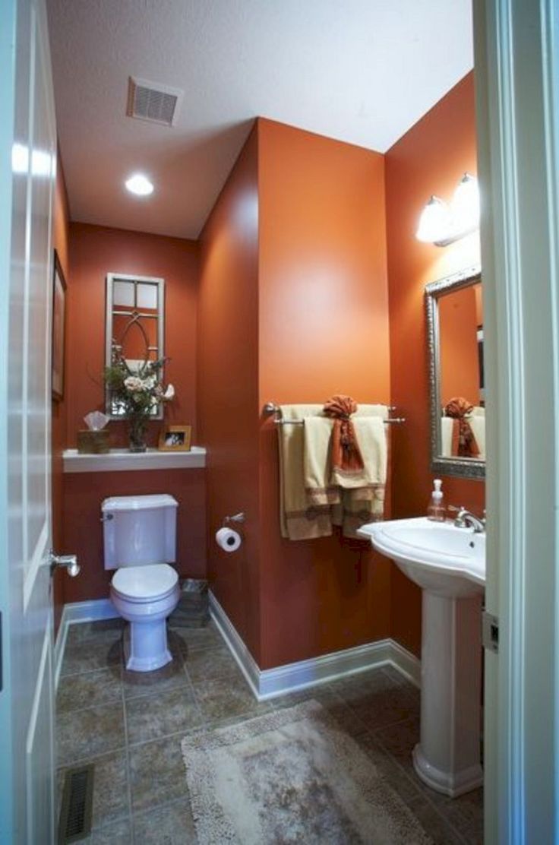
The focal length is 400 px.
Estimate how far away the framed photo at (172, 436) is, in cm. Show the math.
Opposite edges: (159, 438), (191, 438)
True size: about 23.7 cm
Apparent size = 191 - 159 = 32 px
Depth = focal length * true size / apparent size = 400 * 23.7 / 32 = 296.2 cm
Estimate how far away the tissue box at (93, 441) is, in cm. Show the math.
Opposite edges: (77, 442), (109, 442)
True size: about 21.6 cm
Apparent size = 109 - 77 = 32 px
Depth = focal length * true size / apparent size = 400 * 21.6 / 32 = 270.0 cm
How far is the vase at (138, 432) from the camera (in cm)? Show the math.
Opposite edges: (137, 417), (137, 452)
True size: about 24.5 cm
Apparent size = 452 - 417 = 35 px
Depth = focal length * true size / apparent size = 400 * 24.5 / 35 = 280.0 cm
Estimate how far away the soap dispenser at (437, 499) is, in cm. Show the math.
Opposite edges: (436, 478), (436, 520)
True size: about 18.0 cm
Apparent size = 520 - 478 = 42 px
Depth = focal length * true size / apparent size = 400 * 18.0 / 42 = 171.4 cm
